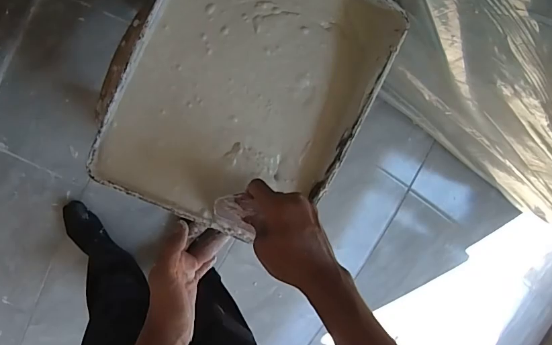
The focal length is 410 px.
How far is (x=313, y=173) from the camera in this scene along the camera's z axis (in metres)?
0.53

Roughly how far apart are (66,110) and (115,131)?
0.52 m

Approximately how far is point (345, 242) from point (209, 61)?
0.90 meters

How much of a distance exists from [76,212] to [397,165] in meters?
0.89

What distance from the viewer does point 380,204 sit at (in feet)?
3.96

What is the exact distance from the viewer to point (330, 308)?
38.4 cm

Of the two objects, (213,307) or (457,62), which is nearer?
(457,62)

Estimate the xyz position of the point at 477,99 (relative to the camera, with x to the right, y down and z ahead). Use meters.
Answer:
(0.342, -0.126, 0.626)

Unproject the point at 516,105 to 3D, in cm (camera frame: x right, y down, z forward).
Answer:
(37.7, -10.9, 55.2)

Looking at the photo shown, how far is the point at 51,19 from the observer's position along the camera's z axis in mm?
813

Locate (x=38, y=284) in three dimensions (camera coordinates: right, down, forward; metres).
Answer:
(-0.620, 0.292, 0.928)

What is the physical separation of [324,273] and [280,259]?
0.05 metres

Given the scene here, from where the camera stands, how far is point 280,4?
18.83 inches

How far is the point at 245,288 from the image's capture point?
3.657ft

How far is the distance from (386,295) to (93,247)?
0.91m

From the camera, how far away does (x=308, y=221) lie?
0.41m

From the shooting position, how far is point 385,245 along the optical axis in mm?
1237

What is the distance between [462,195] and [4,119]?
1.35 meters

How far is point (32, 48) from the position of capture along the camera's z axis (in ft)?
2.66
